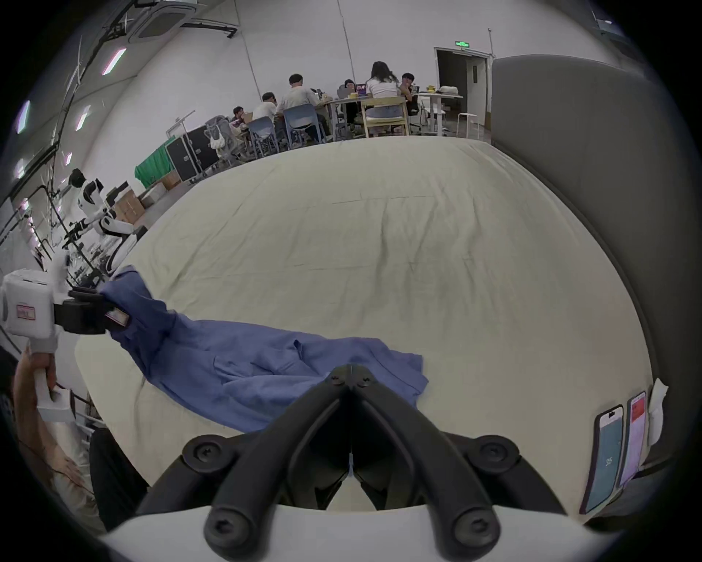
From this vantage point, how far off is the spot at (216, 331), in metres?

0.270 m

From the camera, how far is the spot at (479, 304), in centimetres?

25.5 cm

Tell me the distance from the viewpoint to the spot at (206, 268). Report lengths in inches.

16.3 in

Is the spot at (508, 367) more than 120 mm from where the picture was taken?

Yes

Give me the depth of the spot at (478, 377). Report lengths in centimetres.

19.4 cm

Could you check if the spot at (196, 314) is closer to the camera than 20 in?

Yes

